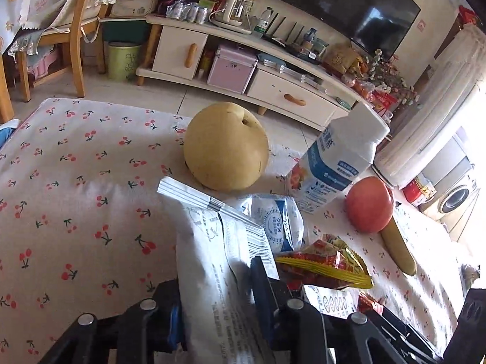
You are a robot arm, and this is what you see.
Question: Does the pear have a width larger than 4 cm? (yes/no)
Answer: Yes.

Question: What distance separates the small white-blue pouch from the camera (cm)?
Answer: 18.8 cm.

Question: Compute the depth of the white drink bottle in camera coordinates. I need it in cm.
Answer: 17.6 cm.

Question: Please compare the white printed bag and the pear and say which is nearer to the camera.
Answer: The white printed bag.

